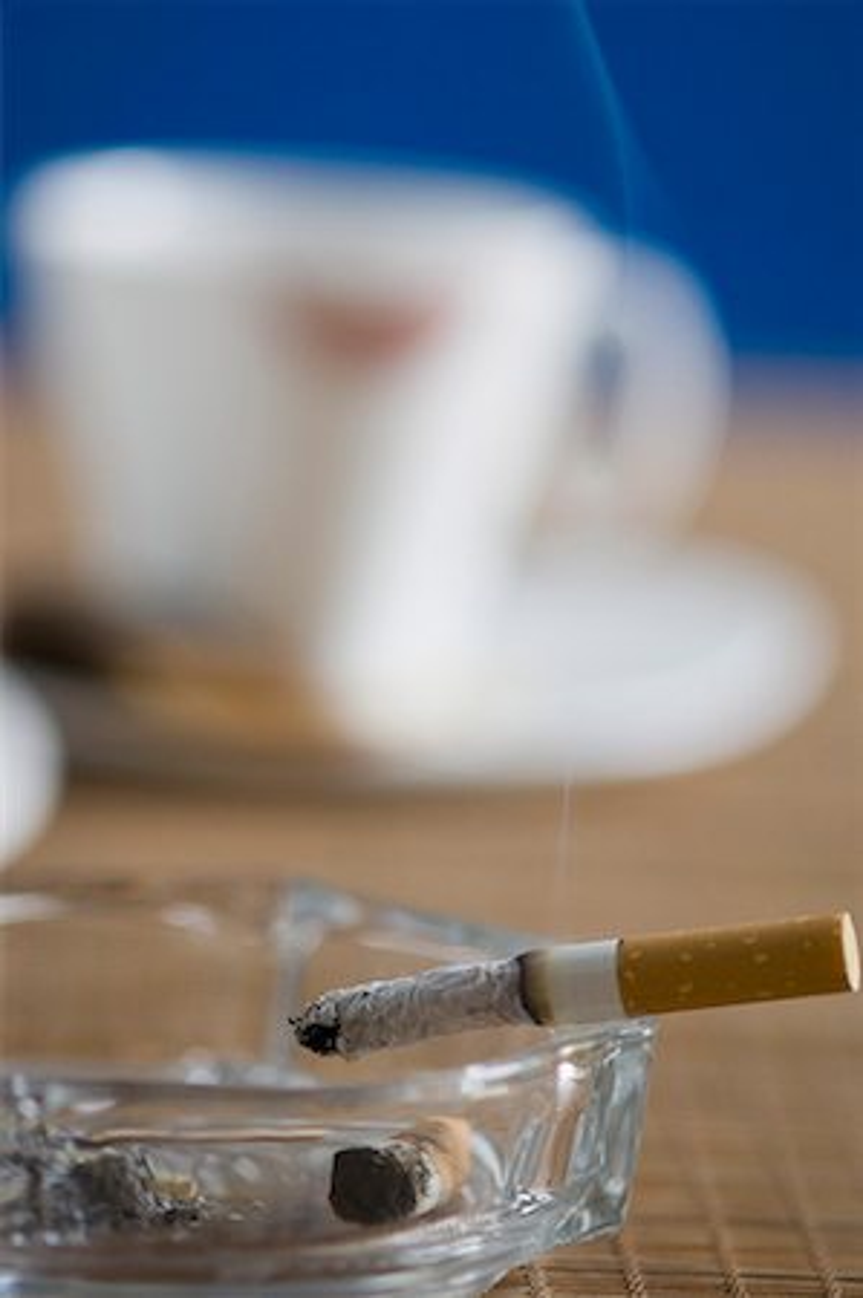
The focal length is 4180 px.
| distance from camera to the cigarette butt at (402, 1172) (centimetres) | 39.4 |
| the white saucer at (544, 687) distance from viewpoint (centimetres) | 59.5 |
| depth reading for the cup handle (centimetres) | 69.7 |
